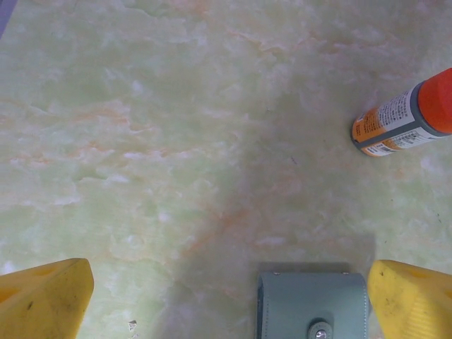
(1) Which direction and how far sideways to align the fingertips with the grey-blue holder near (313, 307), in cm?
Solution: right by 7.6cm
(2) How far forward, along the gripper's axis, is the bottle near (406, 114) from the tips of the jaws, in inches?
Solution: approximately 6.6in
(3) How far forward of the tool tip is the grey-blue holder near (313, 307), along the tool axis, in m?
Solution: approximately 0.089m
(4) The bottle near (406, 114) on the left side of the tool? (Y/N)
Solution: N
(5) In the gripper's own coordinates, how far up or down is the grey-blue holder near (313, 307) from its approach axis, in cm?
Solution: down by 15.8cm
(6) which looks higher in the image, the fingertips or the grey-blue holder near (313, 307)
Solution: the fingertips
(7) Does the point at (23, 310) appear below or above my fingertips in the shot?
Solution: below
